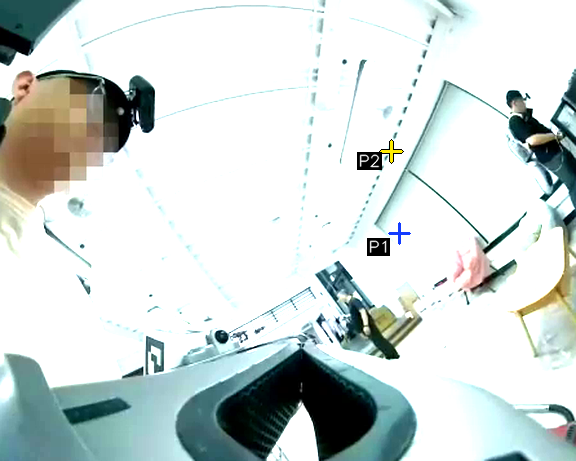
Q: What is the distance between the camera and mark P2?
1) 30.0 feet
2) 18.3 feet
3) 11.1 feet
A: 3)
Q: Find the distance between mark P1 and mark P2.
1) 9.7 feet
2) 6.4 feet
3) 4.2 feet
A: 2)
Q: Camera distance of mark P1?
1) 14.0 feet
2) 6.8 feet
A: 1)
